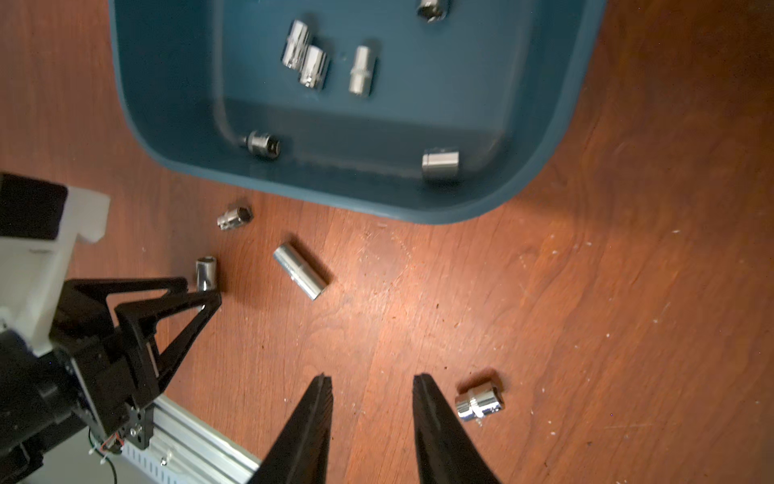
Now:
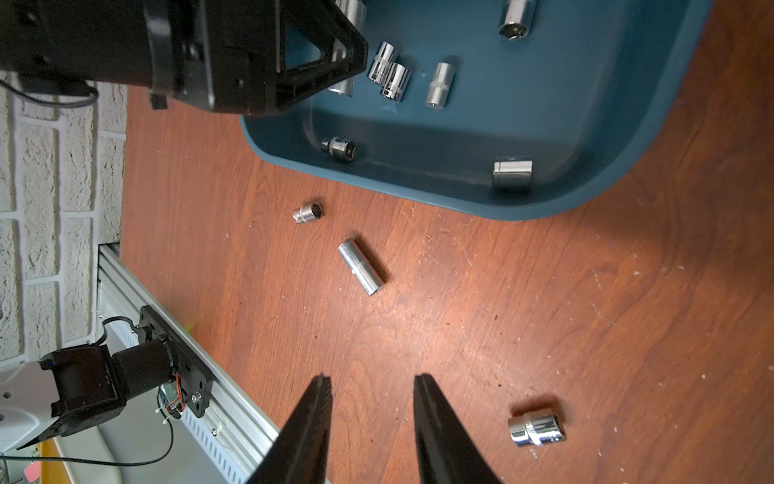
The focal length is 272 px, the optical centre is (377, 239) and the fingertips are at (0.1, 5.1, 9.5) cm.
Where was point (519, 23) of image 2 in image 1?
[436, 4]
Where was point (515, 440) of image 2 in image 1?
[462, 416]
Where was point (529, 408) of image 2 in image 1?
[472, 384]
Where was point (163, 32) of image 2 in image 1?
out of view
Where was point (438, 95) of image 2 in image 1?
[361, 83]
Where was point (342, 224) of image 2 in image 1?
[275, 226]
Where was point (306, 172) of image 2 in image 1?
[223, 181]
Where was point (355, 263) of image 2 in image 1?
[294, 268]
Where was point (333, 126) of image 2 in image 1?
[250, 116]
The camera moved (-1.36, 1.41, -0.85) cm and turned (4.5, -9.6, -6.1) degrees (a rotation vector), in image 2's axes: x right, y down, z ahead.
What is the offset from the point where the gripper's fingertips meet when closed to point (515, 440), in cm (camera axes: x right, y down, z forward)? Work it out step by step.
Same point in image 1: (462, 416)
Lens distortion: small
Without the rotation = (462, 416) rotated by (-4.5, 9.6, 6.1) degrees = (499, 474)
Disparity in y = 474 − 440 = 34 px
Pixels from centre = 474 − 239 = 235 px
Depth = (focal length × move down − pixels from centre × move ahead) / disparity = (272 × 1.41 − 235 × (-0.85)) / 34 = (383.52 − (-199.75)) / 34 = 583.27 / 34 = 17.2 cm
Right of the camera ≈ 8.8 cm
Down from the camera ≈ 11.9 cm
Offset = (right, down, depth) − fingertips = (8.8, 11.9, 17.2) − (0.1, 5.1, 9.5) = (8.7, 6.8, 7.7) cm
Between the fingers? no
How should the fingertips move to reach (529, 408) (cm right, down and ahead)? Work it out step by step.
Same point in image 1: (472, 384)
Lens distortion: small
Without the rotation = (472, 384) rotated by (-4.5, 9.6, 6.1) degrees = (513, 438)
Disparity in y = 438 − 408 = 30 px
Pixels from centre = 438 − 239 = 199 px
Depth = (focal length × move down − pixels from centre × move ahead) / disparity = (272 × 1.41 − 199 × (-0.85)) / 30 = (383.52 − (-169.15)) / 30 = 552.67 / 30 = 18.4 cm
Right of the camera ≈ 10.3 cm
Down from the camera ≈ 10.7 cm
Offset = (right, down, depth) − fingertips = (10.3, 10.7, 18.4) − (0.1, 5.1, 9.5) = (10.2, 5.6, 8.9) cm
Between the fingers? no
